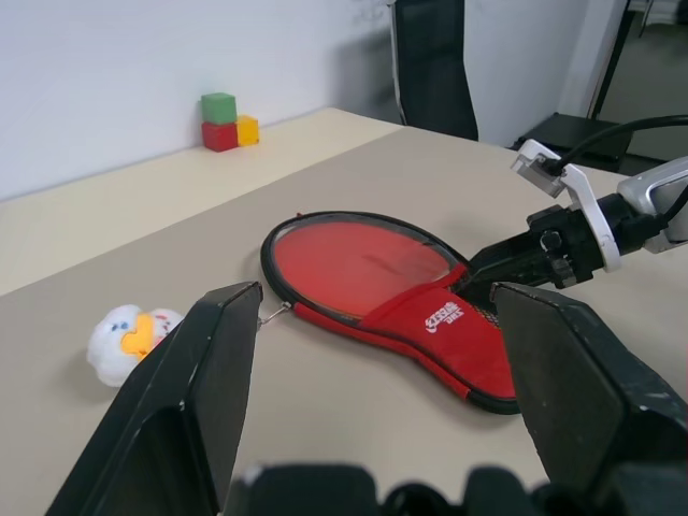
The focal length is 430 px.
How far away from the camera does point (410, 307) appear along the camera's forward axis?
32.0 cm

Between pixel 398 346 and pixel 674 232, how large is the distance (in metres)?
0.206

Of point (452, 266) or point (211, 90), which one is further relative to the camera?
point (211, 90)

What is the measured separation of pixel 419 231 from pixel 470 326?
16.6 cm

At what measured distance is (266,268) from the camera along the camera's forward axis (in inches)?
15.08

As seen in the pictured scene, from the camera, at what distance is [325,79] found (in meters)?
0.888

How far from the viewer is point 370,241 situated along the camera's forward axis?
436 millimetres

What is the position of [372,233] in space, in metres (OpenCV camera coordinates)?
(0.031, -0.029, 0.449)

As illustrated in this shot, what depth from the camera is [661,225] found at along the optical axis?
0.285 meters

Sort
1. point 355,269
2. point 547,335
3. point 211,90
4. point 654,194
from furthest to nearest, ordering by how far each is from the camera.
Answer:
1. point 211,90
2. point 355,269
3. point 654,194
4. point 547,335

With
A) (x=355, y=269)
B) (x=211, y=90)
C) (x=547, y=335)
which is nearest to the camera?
(x=547, y=335)

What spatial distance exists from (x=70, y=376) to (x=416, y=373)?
0.235 m

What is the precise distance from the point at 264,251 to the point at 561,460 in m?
0.353

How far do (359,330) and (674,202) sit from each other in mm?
233

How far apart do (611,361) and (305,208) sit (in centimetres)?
46.0

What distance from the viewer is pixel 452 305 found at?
321 mm

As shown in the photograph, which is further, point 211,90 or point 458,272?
point 211,90

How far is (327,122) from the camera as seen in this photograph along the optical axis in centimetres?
84.7

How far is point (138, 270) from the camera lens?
396 millimetres

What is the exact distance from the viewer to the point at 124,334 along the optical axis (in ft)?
0.877

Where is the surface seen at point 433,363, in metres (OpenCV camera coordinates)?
(0.061, 0.069, 0.285)

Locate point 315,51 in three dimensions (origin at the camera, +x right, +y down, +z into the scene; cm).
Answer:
(-5.6, -42.5, 84.5)

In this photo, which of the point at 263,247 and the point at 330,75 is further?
the point at 330,75
